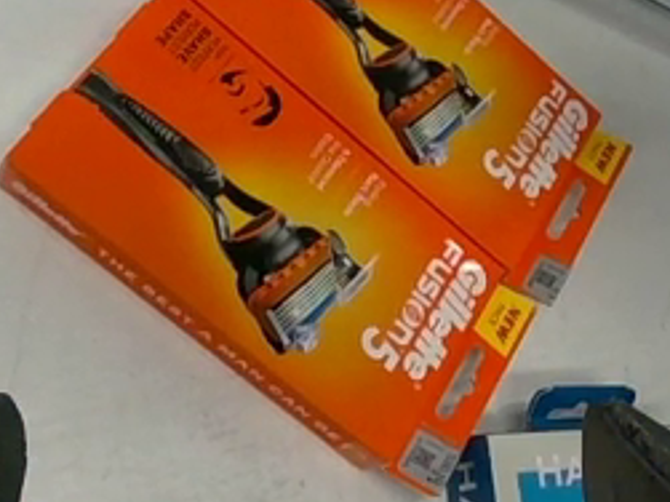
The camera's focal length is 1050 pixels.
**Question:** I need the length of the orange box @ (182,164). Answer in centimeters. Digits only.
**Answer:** 19.4

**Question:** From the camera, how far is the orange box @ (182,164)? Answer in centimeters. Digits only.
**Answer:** 37.8

